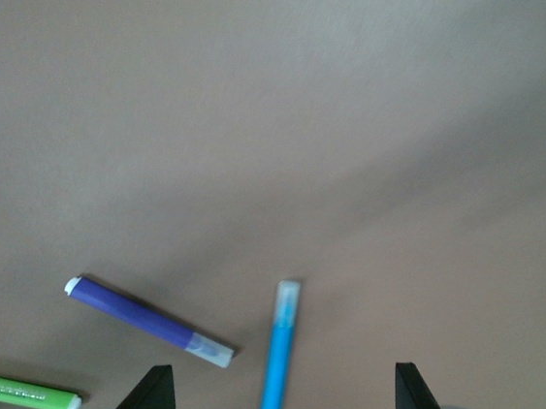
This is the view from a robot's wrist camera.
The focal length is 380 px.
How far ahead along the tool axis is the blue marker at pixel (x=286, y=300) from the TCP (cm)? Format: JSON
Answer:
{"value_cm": 12.6}
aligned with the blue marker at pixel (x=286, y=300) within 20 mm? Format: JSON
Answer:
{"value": true}
